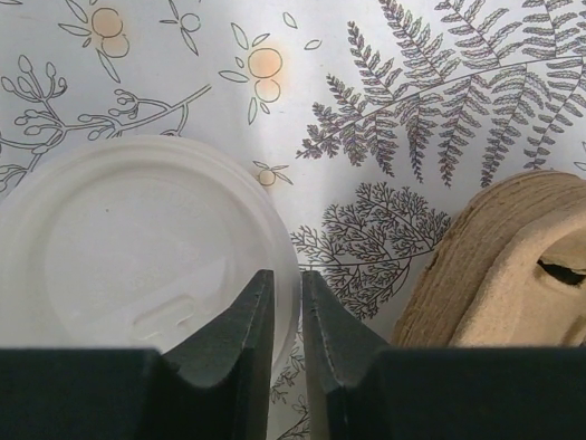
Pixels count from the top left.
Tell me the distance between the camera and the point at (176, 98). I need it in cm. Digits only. 17.9
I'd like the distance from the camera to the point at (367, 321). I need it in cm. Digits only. 21.0
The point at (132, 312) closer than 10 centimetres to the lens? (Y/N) N
